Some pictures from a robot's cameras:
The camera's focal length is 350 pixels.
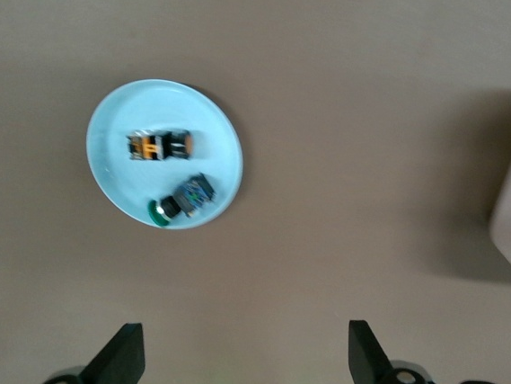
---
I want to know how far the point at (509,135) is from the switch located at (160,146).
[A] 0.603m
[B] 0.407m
B
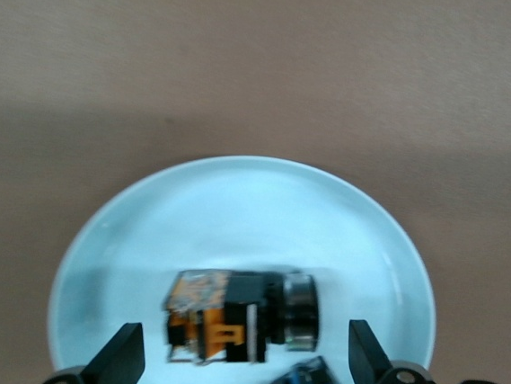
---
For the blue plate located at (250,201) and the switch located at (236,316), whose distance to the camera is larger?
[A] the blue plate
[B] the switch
A
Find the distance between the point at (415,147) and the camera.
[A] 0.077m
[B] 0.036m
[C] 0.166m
C
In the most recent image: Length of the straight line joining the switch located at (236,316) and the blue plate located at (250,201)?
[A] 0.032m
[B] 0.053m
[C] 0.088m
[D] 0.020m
B
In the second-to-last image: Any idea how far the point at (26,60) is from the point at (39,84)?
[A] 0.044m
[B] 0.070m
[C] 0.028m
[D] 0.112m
C
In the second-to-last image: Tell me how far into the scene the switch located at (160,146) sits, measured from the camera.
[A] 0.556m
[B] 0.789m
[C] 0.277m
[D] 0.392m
D
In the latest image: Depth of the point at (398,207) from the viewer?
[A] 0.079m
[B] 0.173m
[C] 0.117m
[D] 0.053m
B
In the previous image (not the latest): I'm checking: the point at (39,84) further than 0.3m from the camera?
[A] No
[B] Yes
B
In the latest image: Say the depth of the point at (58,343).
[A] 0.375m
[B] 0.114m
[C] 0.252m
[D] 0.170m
D
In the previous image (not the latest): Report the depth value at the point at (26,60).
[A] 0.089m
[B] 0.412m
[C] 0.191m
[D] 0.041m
B
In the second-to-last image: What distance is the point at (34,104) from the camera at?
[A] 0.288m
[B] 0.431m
B
